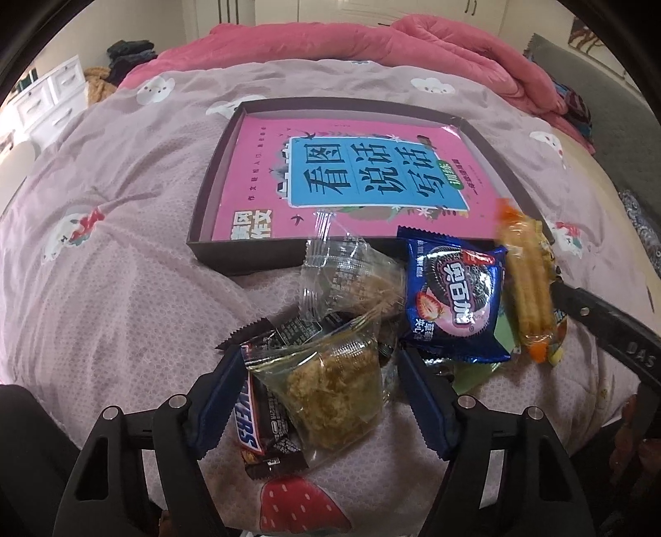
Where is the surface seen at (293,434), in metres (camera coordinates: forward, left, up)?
(0.105, 0.015, -0.071)

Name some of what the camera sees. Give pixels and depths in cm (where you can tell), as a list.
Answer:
- pink book [372, 174]: 22.0 cm
- shallow dark box [248, 264]: 15.4 cm
- grey headboard [599, 95]
- blue Oreo packet [455, 306]: 11.6 cm
- brown floss cake [331, 397]: 9.6 cm
- rumpled pink quilt [331, 41]

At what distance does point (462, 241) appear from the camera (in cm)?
13.0

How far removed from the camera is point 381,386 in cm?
10.6

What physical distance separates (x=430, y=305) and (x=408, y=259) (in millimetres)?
27

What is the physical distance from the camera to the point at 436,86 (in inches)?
14.35

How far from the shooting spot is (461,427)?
0.197 feet

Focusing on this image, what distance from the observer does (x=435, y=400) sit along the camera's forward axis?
71 millimetres

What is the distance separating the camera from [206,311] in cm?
14.5

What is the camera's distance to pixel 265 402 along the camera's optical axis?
0.108 m

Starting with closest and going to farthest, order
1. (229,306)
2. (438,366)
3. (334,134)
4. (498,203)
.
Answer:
(438,366) < (229,306) < (498,203) < (334,134)

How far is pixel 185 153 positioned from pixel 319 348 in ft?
0.854

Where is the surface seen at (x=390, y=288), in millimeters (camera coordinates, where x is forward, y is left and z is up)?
(127, -33, -3)

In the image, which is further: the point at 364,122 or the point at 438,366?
the point at 364,122

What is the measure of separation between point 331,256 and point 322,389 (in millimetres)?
64

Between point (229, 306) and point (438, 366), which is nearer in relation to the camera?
point (438, 366)

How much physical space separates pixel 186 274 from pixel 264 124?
0.694 ft

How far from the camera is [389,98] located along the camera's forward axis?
30.9cm
